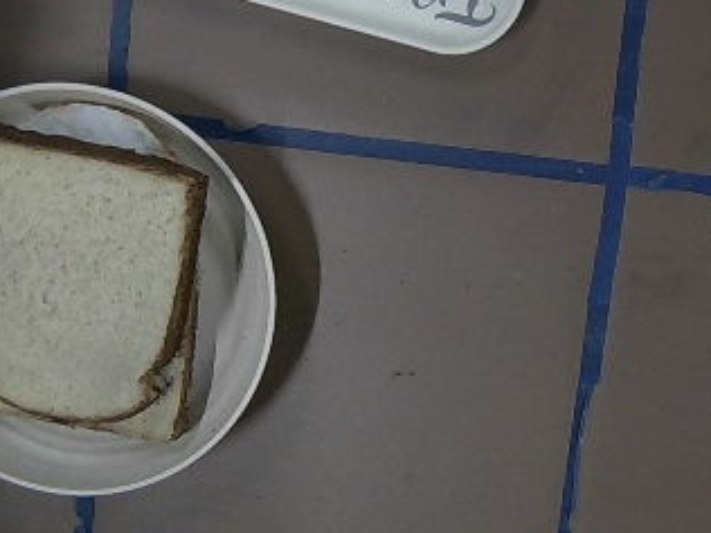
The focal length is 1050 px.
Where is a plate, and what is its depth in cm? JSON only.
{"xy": [37, 455], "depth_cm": 51.6}
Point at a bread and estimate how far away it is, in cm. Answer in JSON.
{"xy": [82, 230], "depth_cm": 47.5}
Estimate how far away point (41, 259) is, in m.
0.483
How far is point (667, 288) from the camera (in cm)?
49.5
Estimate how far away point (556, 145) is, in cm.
49.2
